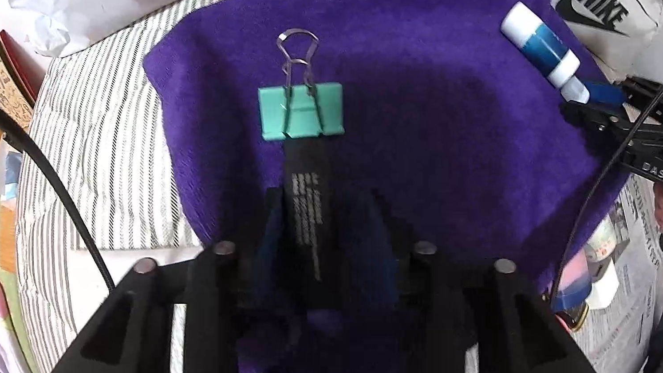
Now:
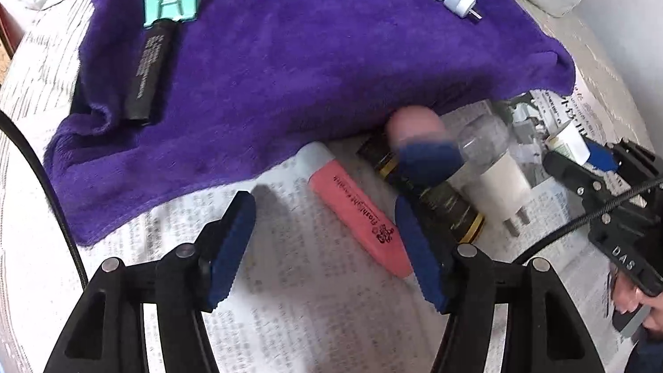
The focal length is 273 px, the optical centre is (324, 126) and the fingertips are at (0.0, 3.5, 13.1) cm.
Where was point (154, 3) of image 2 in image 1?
[276, 105]
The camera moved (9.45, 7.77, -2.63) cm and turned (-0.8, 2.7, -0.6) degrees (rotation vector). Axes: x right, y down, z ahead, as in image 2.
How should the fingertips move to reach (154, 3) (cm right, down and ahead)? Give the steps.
Match in image 1: (276, 105)
Lens distortion: too large to triangulate
Estimated depth ≈ 15.5 cm
Right of the camera ≈ -12.3 cm
Down from the camera ≈ -8.9 cm
From the fingertips = (right, down, depth) − fingertips = (-12.3, -8.9, 15.5) − (0.0, 3.5, 13.1) = (-12.3, -12.4, 2.4) cm
If I closed now, would that point be between the fingertips? no
